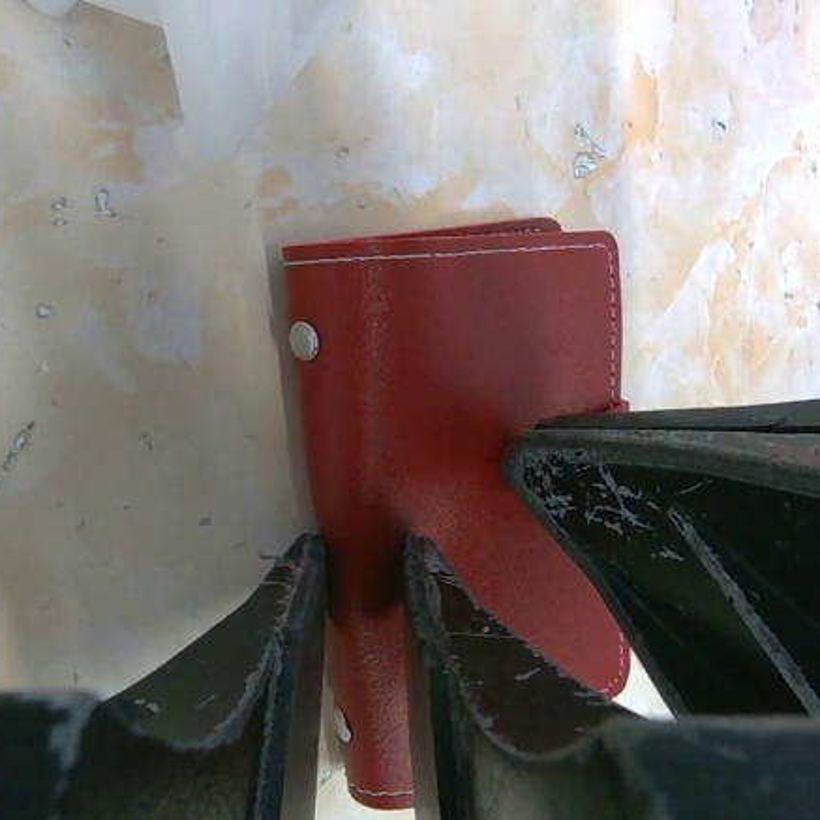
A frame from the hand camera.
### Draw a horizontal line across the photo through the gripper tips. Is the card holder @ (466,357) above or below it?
In the photo, the card holder @ (466,357) is above the gripper tips.

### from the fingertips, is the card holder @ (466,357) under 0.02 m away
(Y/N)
N.

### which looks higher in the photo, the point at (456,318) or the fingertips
In the photo, the point at (456,318) appears higher than the fingertips.

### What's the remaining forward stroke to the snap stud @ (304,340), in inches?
It's 0.9 in.

